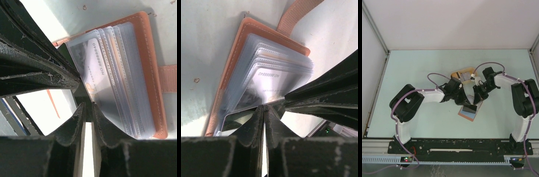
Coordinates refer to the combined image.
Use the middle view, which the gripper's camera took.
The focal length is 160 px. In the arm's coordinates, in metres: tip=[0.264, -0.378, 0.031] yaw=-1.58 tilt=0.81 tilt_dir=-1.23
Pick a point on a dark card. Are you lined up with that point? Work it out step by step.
Dark card: at (236, 120)
Spot straight below the gripper: (249, 97)
Offset right in the image ≈ -0.027 m
Offset up in the image ≈ -0.002 m
Image right, in the arm's axes = (cos(yaw), sin(yaw)) = (cos(-1.58), sin(-1.58)) = (-0.009, -1.000)
Image up, in the arm's axes = (-sin(yaw), cos(yaw)) = (1.000, -0.009)
Move = offset right · image right + offset up · image up = -0.027 · (-0.009, -1.000) + (-0.002) · (1.000, -0.009) = (-0.002, 0.027) m
Goal = tip + move = (0.264, -0.378) + (-0.002, 0.027) = (0.262, -0.351) m
Distance to move = √((-0.002)² + 0.027²) = 0.027 m
Lined up (within 0.02 m)? 0.027 ≥ 0.02, so no
